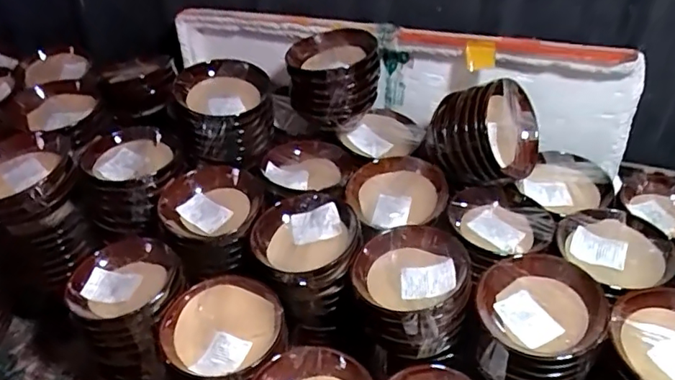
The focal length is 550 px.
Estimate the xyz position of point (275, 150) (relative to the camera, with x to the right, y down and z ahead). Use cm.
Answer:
(-9.7, -6.2, 86.2)

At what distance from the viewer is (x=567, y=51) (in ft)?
2.670

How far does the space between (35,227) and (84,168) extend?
10.4cm

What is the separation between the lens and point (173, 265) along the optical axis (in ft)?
2.376

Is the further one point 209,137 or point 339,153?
point 339,153

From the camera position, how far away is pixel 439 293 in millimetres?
667

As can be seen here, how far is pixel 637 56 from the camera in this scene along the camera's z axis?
2.580 feet

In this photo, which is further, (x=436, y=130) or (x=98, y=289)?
(x=436, y=130)

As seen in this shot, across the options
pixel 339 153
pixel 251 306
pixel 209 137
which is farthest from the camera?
pixel 339 153

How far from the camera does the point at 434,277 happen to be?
68.1cm

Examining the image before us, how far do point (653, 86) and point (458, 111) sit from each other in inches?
13.39

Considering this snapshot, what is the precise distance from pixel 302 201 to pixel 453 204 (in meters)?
0.215

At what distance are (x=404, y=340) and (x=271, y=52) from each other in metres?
0.595

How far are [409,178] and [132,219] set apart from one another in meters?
0.409

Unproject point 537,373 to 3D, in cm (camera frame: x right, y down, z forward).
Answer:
(22.0, 20.3, 60.1)

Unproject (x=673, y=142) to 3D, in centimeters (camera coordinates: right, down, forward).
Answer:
(57.9, -8.1, 94.0)

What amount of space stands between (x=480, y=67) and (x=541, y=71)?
92 millimetres

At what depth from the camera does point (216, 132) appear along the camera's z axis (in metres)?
0.769

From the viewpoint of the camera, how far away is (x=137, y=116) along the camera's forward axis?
997mm

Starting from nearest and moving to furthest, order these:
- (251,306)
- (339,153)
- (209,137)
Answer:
1. (251,306)
2. (209,137)
3. (339,153)

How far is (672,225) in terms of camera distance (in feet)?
2.517

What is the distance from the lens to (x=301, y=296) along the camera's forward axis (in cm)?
67.9

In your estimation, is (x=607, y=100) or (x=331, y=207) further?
(x=607, y=100)
